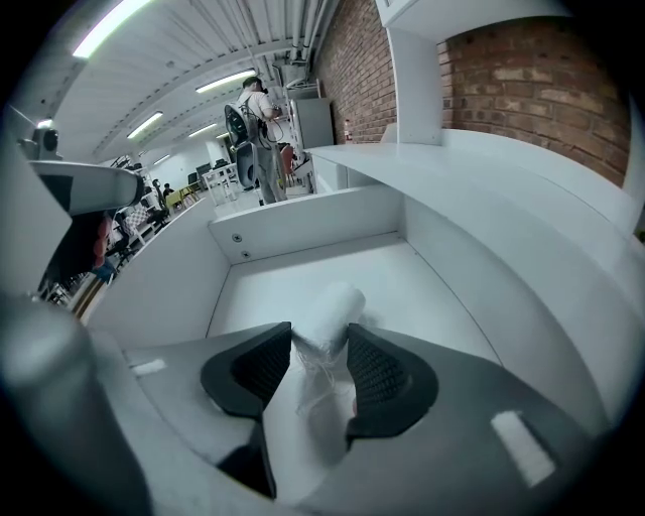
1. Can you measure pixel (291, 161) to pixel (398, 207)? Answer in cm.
about 344.0 cm
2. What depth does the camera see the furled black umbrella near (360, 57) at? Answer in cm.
not in the image
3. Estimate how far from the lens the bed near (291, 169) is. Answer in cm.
no bed visible
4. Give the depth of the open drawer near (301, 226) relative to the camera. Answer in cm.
about 20.9 cm
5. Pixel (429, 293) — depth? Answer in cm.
about 14.9 cm
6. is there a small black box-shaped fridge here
no
